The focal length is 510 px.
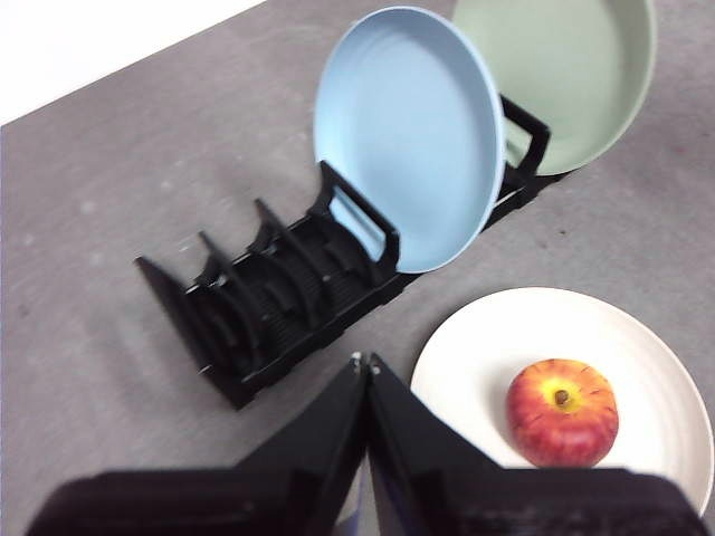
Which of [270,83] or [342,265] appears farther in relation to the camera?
[270,83]

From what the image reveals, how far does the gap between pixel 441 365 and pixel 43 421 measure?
0.323 m

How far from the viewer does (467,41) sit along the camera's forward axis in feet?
1.059

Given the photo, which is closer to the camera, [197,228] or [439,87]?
[439,87]

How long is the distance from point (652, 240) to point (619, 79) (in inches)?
5.71

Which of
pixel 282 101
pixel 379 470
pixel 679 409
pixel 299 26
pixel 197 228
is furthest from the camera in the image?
pixel 299 26

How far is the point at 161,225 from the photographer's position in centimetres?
51.3

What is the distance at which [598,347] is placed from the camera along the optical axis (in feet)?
1.287

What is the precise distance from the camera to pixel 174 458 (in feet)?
1.266

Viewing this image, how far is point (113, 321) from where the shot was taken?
45.6cm

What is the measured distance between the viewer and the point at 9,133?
61.1cm

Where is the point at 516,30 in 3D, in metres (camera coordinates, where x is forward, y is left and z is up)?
(0.461, -0.136, 0.216)

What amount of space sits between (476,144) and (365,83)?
12.7cm

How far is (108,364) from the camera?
0.433 m

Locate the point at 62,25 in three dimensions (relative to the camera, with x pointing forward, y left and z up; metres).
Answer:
(0.586, 0.351, 0.282)

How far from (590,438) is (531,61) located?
1.080 ft

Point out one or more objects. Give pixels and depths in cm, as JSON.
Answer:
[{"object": "plate", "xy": [626, 357], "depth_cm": 38.2}, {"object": "apple", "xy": [561, 411], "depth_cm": 31.4}]

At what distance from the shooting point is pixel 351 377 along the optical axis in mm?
113
